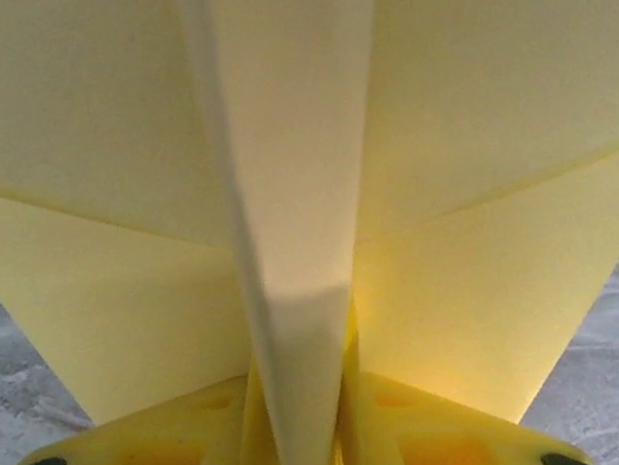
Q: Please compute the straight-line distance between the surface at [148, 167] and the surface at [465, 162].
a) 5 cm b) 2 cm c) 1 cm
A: a
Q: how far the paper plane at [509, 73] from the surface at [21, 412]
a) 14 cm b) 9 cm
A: b
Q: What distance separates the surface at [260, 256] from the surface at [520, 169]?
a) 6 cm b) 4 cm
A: b
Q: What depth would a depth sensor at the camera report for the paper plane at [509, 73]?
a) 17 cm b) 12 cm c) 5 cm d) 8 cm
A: d
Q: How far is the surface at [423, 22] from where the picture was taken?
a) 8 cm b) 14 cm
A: a
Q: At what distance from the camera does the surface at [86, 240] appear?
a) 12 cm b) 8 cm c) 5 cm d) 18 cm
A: b
